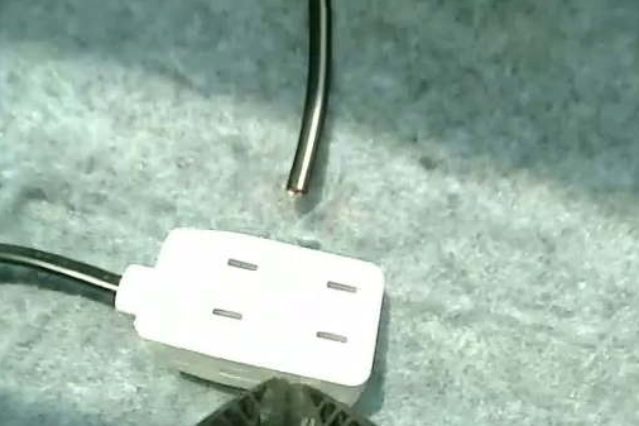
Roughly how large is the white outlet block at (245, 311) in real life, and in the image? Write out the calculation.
True span: about 6.2 cm
Endpoints: (119, 286), (376, 337)
Span in the image = sqrt((376 - 119)^2 + (337 - 286)^2) = 262 px
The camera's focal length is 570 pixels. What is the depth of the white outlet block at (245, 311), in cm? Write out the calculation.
Distance from the camera = focal length * true span / span in the image = 570 * 6.2 / 262 = 13.5 cm
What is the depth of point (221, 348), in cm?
12.5
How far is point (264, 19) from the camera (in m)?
0.13
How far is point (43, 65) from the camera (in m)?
0.13
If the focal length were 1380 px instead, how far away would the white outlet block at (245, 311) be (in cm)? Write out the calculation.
Distance from the camera = focal length * true span / span in the image = 1380 * 6.2 / 262 = 32.7 cm
